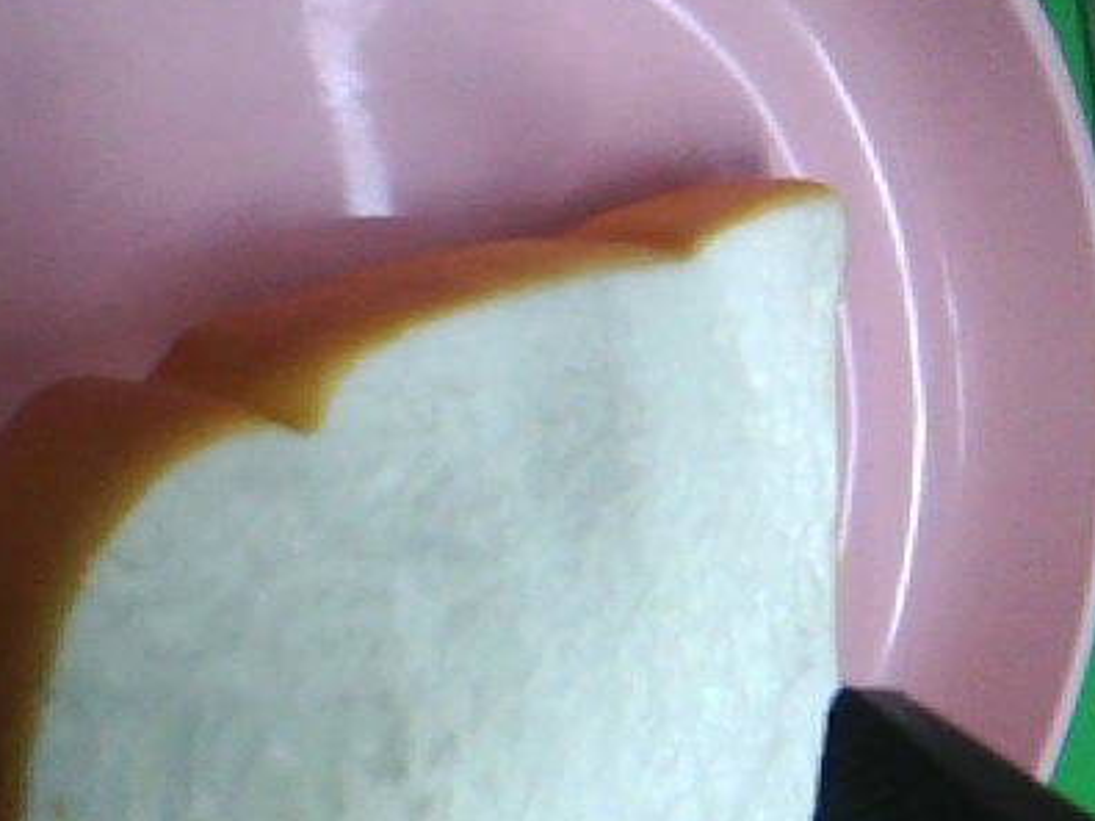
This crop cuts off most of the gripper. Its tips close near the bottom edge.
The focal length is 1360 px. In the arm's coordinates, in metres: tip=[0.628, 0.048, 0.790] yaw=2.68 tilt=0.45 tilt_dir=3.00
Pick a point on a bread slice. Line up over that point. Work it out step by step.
Bread slice: at (369, 675)
Where the gripper would land: (356, 791)
Offset right in the picture ≈ 0.002 m
Offset up in the picture ≈ 0.010 m
Picture right, in the arm's axes = (cos(yaw), sin(yaw)) = (cos(2.68), sin(2.68)) = (-0.895, 0.445)
Picture up, in the arm's axes = (-sin(yaw), cos(yaw)) = (-0.445, -0.895)
Move = offset right · picture right + offset up · picture up = 0.002 · (-0.895, 0.445) + 0.010 · (-0.445, -0.895) = (-0.006, -0.008) m
New position = tip + move = (0.628, 0.048) + (-0.006, -0.008) = (0.622, 0.040) m
Distance to move = √((-0.006)² + (-0.008)²) = 0.010 m
Lined up before moving (within 0.02 m)? 0.010 < 0.02, so yes
